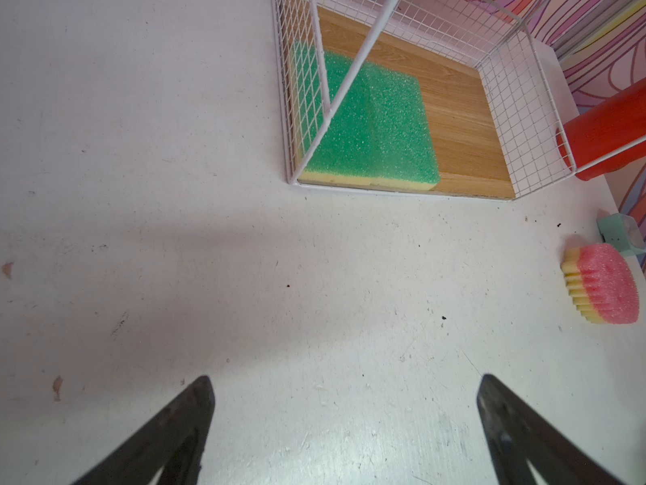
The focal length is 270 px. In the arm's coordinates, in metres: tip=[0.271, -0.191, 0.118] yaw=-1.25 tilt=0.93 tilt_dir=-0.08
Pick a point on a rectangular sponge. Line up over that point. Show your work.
Rectangular sponge: at (376, 148)
Spot straight below the gripper: (272, 370)
Gap right in the picture: about 0.065 m
Gap up in the picture: about 0.165 m
Picture right, in the arm's axes = (cos(yaw), sin(yaw)) = (cos(-1.25), sin(-1.25)) = (0.315, -0.949)
Picture up, in the arm's axes = (-sin(yaw), cos(yaw)) = (0.949, 0.315)
Move = gap right * picture right + gap up * picture up = 0.065 * (0.315, -0.949) + 0.165 * (0.949, 0.315) = (0.177, -0.010) m
Target = tip + move = (0.271, -0.191) + (0.177, -0.010) = (0.448, -0.201) m
Length of the move = sqrt(0.177^2 + (-0.010)^2) = 0.177 m
Lined up before moving (within 0.02 m)? 0.177 >= 0.02, so no
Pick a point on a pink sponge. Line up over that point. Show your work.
Pink sponge: at (597, 273)
Spot straight below the gripper: (272, 370)
Gap right in the picture: about 0.387 m
Gap up in the picture: about 0.094 m
Picture right, in the arm's axes = (cos(yaw), sin(yaw)) = (cos(-1.25), sin(-1.25)) = (0.315, -0.949)
Picture up, in the arm's axes = (-sin(yaw), cos(yaw)) = (0.949, 0.315)
Move = gap right * picture right + gap up * picture up = 0.387 * (0.315, -0.949) + 0.094 * (0.949, 0.315) = (0.211, -0.338) m
Target = tip + move = (0.271, -0.191) + (0.211, -0.338) = (0.482, -0.529) m
Length of the move = sqrt(0.211^2 + (-0.338)^2) = 0.398 m
Lined up before moving (within 0.02 m)? 0.398 >= 0.02, so no
